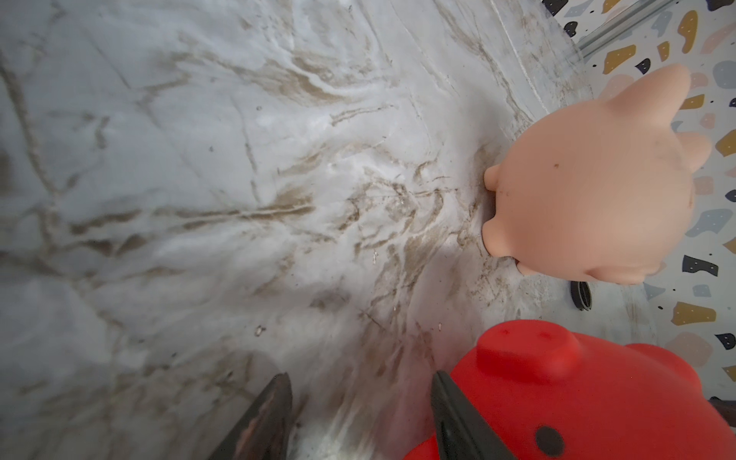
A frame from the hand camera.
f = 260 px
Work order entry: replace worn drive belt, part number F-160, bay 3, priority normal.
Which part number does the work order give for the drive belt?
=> The work order gives the part number as F-160.
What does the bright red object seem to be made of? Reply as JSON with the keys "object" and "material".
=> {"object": "bright red object", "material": "smooth plastic or vinyl"}
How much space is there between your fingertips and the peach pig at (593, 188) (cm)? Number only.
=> 15.5
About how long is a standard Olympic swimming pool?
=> 50 metres
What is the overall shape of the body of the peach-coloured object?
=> Its body is rounded, much like a ball or an egg.
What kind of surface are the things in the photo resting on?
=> They are on a glossy, pale surface with a brown-veined marble pattern.
